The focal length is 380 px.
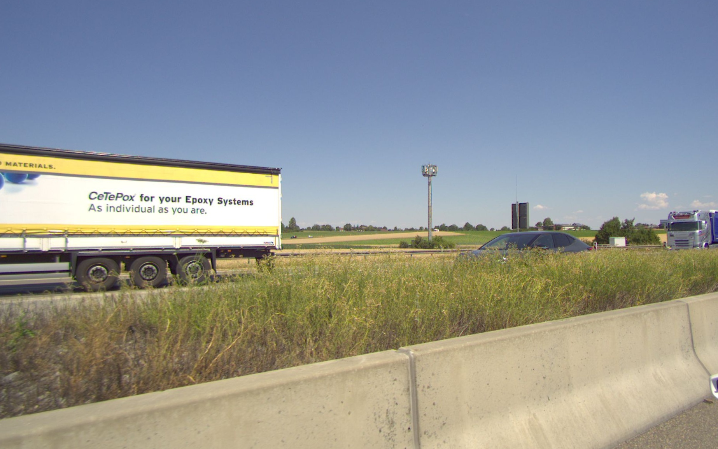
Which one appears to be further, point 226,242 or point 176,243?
point 226,242

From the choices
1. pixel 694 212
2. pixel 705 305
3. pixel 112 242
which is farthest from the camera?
pixel 694 212

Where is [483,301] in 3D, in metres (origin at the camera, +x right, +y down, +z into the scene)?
(1.13, 0.67, 3.49)

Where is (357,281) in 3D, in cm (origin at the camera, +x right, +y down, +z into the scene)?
(-2, 52, 360)

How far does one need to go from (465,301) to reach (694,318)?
2572 millimetres

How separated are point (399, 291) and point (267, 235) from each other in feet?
36.0

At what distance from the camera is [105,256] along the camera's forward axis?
11569mm

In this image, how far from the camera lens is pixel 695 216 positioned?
3422cm

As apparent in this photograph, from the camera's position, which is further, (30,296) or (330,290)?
(30,296)

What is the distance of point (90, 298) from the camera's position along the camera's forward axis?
9.00 meters

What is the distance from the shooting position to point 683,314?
386 cm

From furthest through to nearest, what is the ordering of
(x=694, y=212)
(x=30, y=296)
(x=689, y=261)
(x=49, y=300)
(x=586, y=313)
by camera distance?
1. (x=694, y=212)
2. (x=30, y=296)
3. (x=49, y=300)
4. (x=689, y=261)
5. (x=586, y=313)

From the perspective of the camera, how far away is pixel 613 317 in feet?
10.4

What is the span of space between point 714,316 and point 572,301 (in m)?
1.97

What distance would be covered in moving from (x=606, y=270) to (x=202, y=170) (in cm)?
1176

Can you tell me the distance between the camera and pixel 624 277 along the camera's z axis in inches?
191

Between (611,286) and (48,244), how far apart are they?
13097 millimetres

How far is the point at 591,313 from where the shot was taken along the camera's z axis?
3.09 metres

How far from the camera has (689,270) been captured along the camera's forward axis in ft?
19.0

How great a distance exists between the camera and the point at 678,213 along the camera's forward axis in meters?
35.2

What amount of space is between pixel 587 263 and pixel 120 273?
4.96m

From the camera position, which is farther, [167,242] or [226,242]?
[226,242]

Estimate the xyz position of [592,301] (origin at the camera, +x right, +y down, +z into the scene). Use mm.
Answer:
(2610, 829, 4306)
